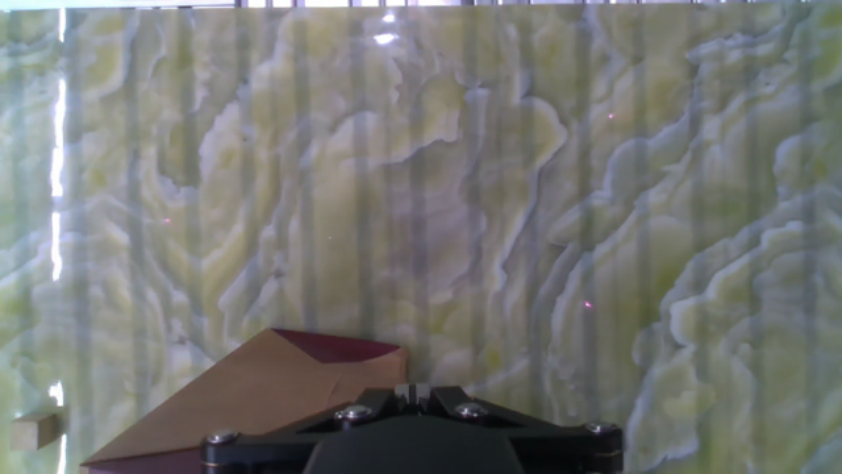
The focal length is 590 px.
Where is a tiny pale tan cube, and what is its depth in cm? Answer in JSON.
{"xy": [36, 433], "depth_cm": 40.9}
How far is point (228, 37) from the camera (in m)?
0.42
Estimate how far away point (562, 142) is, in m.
0.42
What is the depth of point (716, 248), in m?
0.43
